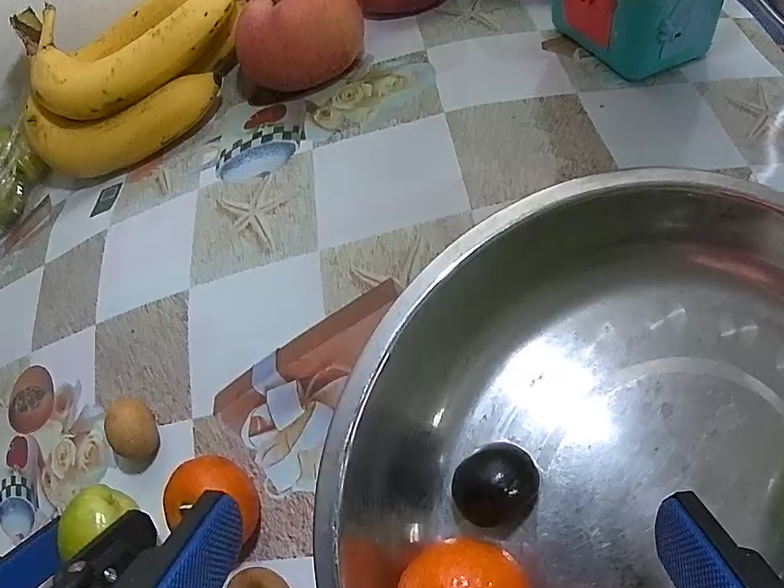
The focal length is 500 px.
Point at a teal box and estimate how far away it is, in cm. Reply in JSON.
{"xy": [648, 17], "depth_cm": 17.4}
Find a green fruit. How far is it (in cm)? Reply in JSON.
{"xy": [97, 504], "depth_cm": 15.4}
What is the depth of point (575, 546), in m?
0.154
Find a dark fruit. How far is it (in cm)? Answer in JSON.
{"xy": [495, 482], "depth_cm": 14.3}
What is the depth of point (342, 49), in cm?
22.4
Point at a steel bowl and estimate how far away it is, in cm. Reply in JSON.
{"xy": [661, 332], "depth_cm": 17.1}
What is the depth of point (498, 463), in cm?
14.5
